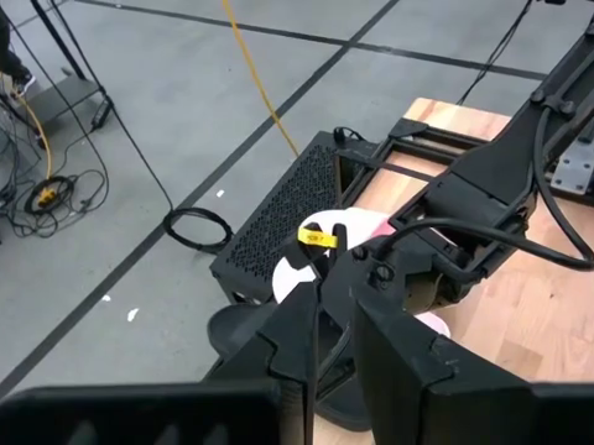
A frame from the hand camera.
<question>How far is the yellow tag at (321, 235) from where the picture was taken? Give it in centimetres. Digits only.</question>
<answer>39.8</answer>
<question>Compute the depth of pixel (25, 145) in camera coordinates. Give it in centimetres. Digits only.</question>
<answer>248.4</answer>
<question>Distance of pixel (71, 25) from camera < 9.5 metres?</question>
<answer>Yes.</answer>
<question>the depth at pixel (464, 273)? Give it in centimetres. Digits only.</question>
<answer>29.0</answer>
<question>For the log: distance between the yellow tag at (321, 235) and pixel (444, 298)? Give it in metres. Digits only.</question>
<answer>0.131</answer>
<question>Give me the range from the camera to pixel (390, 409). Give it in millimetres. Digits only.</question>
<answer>74</answer>
